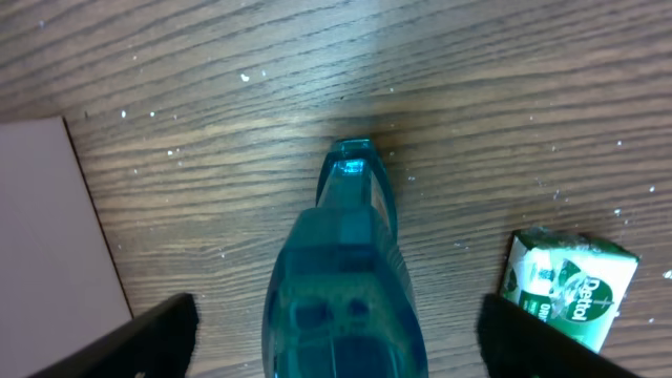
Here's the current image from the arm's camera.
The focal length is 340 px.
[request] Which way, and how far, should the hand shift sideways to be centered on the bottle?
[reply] Right by 0.002 meters.
